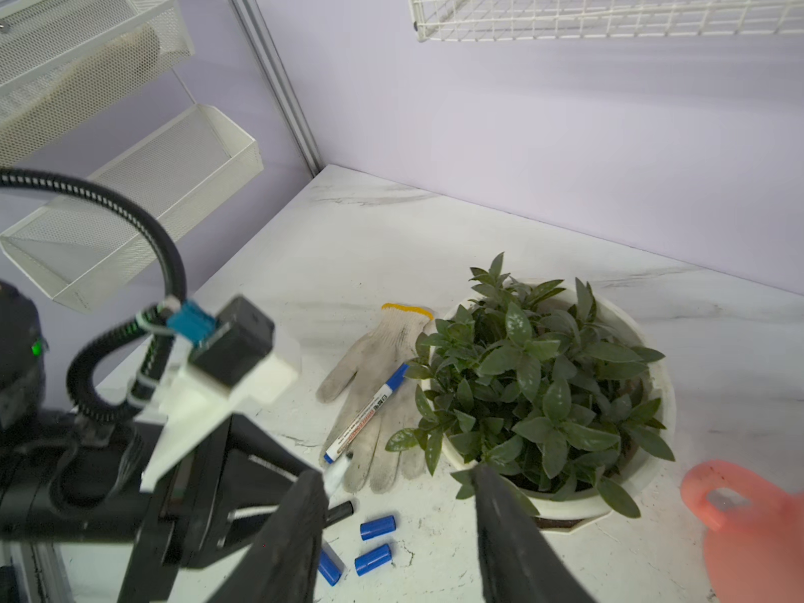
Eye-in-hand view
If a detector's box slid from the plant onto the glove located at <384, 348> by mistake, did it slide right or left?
left
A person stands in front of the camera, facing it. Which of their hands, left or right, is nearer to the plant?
left
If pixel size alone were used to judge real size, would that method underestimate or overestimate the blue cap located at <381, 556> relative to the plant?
underestimate
